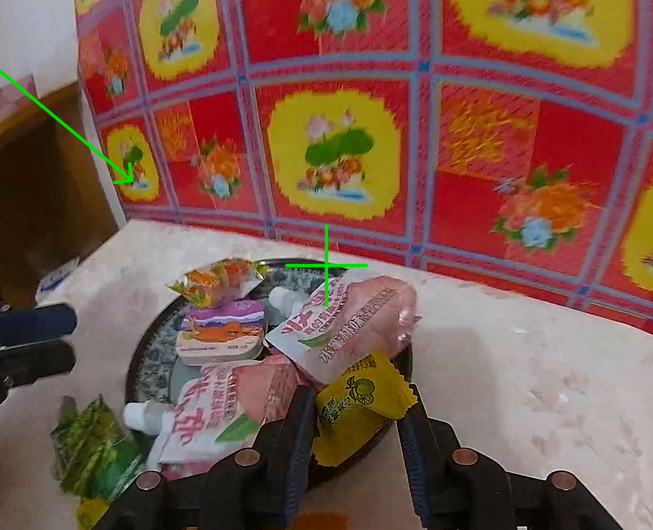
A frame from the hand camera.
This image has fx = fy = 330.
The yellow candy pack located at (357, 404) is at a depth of 4.1 inches.
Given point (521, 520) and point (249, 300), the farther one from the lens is point (249, 300).
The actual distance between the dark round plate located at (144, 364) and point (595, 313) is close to 13.8 inches.
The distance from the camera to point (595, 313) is 8.3 inches.
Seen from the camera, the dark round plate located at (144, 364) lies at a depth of 7.4 inches.
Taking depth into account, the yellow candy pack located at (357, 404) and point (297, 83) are 9.0 inches apart.
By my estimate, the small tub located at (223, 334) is 7.6 inches from the camera.
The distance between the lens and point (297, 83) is 9.0 inches.
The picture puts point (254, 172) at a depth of 11.9 inches.
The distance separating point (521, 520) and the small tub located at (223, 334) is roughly 7.1 inches.
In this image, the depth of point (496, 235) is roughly 9.0 inches.
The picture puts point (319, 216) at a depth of 11.7 inches.
